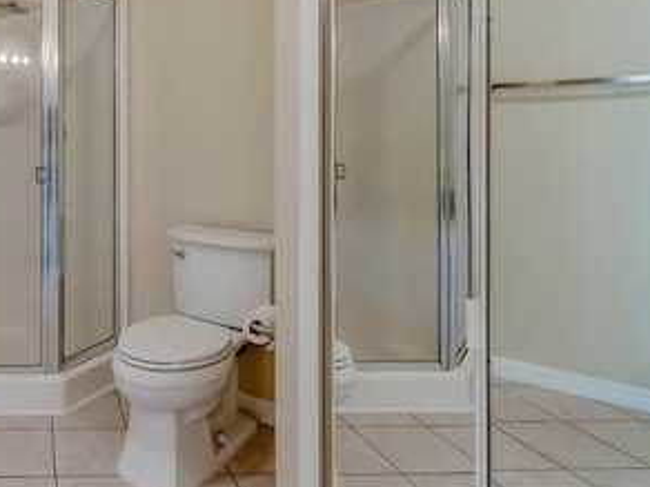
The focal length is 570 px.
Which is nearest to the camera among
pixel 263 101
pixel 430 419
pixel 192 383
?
pixel 430 419

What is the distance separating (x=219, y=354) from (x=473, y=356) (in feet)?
3.60

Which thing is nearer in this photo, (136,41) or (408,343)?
(408,343)

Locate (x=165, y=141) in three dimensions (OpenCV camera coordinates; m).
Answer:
(-0.72, -0.46, 2.43)

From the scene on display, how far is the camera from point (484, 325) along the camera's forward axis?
915mm

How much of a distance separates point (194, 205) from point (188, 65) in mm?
606

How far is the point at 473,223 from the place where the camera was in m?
0.93

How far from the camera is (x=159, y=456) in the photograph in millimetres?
1832

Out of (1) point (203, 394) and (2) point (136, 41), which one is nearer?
(1) point (203, 394)

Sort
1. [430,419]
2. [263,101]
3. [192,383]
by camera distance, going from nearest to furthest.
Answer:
[430,419] → [192,383] → [263,101]

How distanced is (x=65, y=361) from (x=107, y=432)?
39 centimetres

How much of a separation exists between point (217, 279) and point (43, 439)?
90 centimetres

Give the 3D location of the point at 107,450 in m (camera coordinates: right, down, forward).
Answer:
(-0.80, 0.76, 2.03)

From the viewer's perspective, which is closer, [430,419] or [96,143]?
[430,419]

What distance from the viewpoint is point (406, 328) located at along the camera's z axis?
46.8 inches

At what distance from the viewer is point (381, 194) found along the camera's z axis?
1.19m

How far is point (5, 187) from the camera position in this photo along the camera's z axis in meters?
2.39

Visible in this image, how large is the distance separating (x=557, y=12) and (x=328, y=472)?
1.00m

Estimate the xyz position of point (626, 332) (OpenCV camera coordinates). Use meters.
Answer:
(0.37, 0.11, 0.88)

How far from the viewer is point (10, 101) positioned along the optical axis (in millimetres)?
2342

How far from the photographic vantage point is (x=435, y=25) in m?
1.02

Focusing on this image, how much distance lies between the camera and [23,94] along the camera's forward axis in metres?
2.32

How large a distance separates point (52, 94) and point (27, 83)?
0.58 feet
